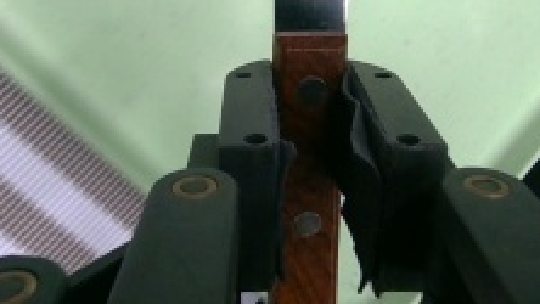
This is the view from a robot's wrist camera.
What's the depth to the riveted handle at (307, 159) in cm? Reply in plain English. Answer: 10.6 centimetres, roughly.
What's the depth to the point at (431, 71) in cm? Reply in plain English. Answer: 18.9 centimetres, roughly.
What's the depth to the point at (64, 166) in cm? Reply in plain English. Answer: 15.1 centimetres, roughly.
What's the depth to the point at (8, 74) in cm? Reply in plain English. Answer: 14.1 centimetres, roughly.
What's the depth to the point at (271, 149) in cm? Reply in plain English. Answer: 8.1 centimetres, roughly.
